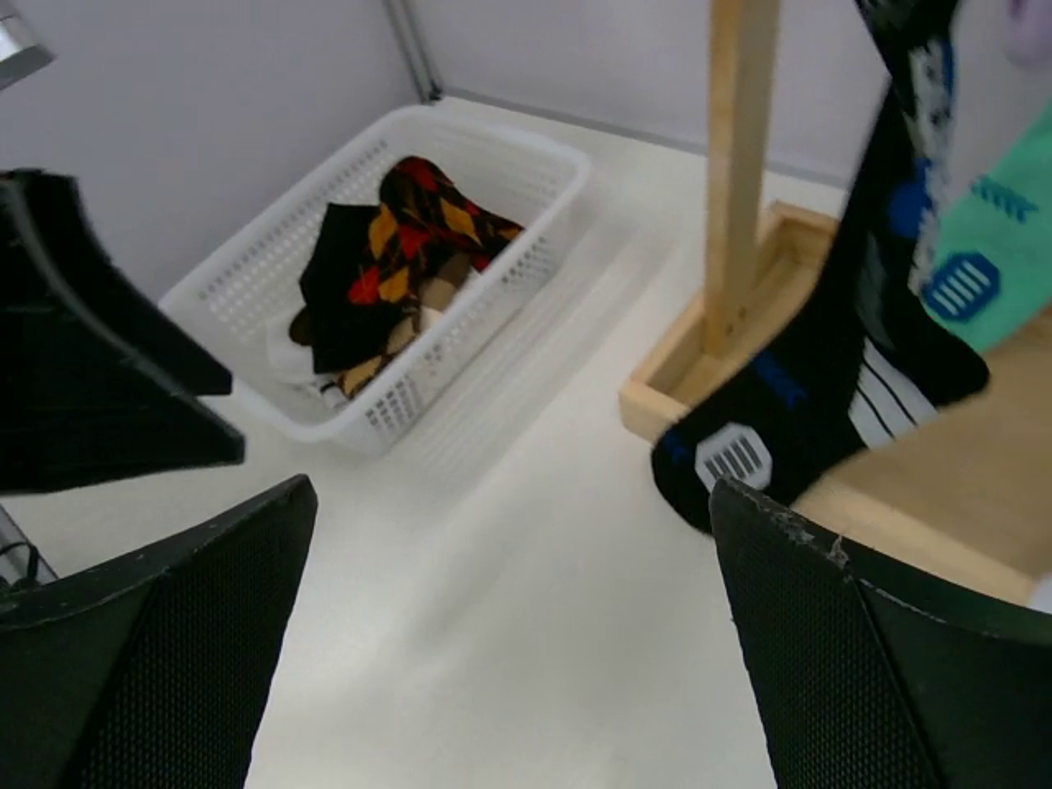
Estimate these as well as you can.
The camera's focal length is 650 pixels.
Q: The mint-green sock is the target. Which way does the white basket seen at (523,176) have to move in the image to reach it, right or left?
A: right
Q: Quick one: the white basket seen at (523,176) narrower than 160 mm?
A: no
